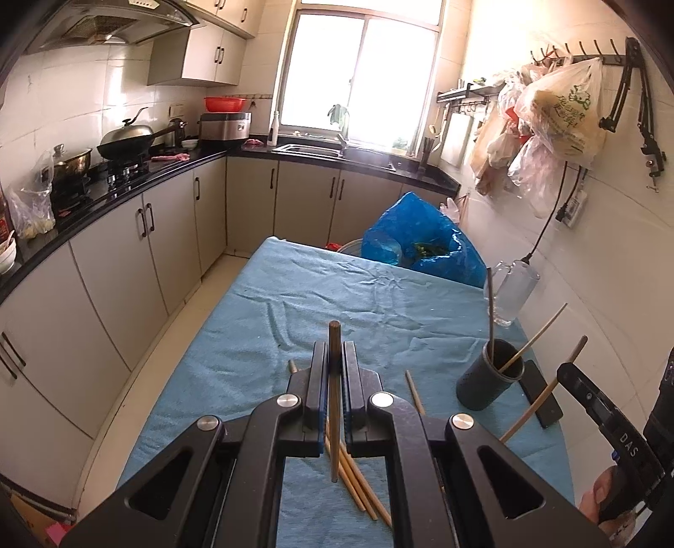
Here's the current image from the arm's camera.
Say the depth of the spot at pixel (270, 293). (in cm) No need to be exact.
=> 49 centimetres
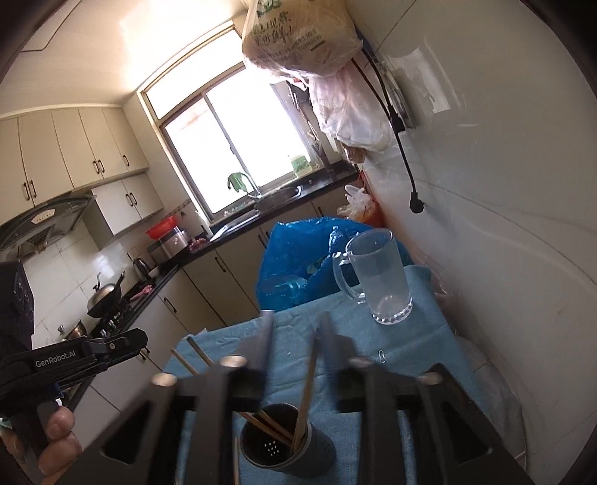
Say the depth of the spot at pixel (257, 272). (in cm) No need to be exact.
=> 161 centimetres
